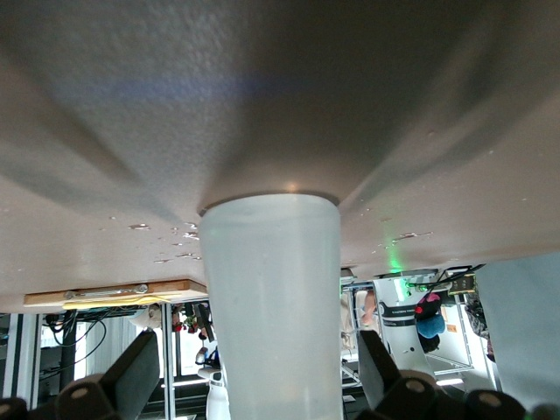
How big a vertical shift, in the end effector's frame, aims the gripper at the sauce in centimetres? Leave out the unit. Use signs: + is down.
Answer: -2
